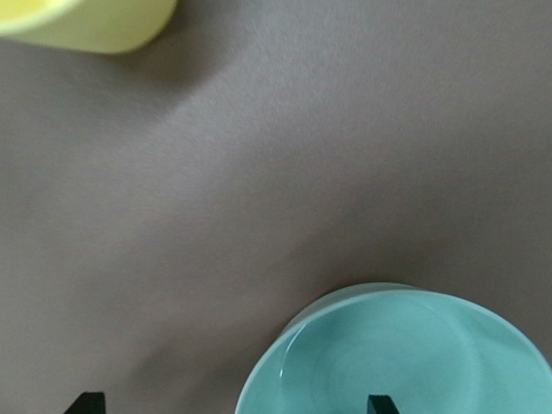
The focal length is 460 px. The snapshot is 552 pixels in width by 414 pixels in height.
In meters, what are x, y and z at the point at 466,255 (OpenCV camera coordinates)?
(0.082, 0.021, 0.196)

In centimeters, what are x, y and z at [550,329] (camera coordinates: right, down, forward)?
(12.2, 5.5, 20.1)

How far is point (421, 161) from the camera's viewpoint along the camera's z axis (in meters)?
0.190

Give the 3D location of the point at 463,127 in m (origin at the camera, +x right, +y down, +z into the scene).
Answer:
(0.076, -0.032, 0.187)

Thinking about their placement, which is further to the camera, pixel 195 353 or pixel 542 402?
pixel 195 353

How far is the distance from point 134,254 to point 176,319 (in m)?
0.035

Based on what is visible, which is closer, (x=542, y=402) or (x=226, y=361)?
(x=542, y=402)

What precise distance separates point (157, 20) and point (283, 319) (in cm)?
13.2

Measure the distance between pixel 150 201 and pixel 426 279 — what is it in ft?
0.408

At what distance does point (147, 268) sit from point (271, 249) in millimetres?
56

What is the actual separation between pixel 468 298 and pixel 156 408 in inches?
6.02

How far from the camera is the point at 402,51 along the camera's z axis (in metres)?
0.182

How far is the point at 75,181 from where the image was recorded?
19.4cm

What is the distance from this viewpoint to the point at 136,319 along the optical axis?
0.668ft

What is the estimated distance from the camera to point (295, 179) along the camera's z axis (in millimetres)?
192

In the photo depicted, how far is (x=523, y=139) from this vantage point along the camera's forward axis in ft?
0.615

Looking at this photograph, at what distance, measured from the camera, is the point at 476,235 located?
194 mm

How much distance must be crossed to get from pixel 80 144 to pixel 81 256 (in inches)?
1.95

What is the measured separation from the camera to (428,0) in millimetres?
179

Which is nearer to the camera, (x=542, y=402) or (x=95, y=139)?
(x=542, y=402)

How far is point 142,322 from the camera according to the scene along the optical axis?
0.669 ft
